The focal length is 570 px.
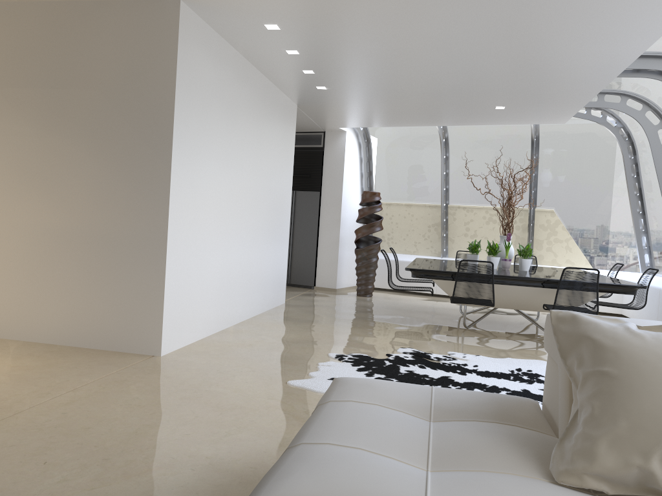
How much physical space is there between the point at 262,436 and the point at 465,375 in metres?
2.17

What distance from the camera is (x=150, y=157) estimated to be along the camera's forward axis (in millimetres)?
4687

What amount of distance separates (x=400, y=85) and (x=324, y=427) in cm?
564

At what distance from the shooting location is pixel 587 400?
1646 mm

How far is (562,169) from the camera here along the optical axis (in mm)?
9751

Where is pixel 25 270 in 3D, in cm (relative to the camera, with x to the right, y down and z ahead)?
(-263, 20, 493)

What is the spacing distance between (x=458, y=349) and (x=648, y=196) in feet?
17.3

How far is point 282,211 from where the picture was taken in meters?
7.96

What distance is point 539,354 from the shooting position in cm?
583

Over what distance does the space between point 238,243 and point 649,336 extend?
506 centimetres

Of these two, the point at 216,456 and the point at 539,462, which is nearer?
the point at 539,462

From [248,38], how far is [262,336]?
292cm

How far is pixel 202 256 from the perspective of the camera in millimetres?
5381

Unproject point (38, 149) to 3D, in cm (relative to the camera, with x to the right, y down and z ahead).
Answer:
(-249, -84, 488)

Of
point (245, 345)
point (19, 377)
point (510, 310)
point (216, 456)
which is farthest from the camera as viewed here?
point (510, 310)

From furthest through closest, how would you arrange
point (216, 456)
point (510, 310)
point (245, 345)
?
point (510, 310) > point (245, 345) > point (216, 456)

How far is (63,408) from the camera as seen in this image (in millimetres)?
3318

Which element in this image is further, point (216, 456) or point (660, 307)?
point (660, 307)

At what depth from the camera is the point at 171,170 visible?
4665 millimetres

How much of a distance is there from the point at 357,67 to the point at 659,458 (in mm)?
5379

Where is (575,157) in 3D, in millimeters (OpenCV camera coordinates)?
(4101, -1511, 9608)

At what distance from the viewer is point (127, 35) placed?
4.71 metres

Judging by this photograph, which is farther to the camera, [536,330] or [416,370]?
[536,330]
